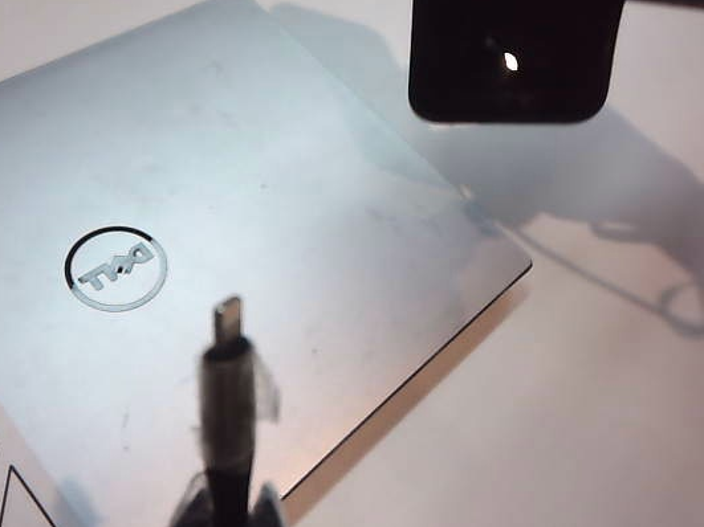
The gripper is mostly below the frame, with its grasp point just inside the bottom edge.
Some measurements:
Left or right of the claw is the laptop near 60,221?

Confirmed: left.

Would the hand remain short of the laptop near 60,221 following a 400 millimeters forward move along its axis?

no

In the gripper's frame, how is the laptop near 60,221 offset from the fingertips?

The gripper should go 90 millimeters left, 26 millimeters down and 167 millimeters forward.

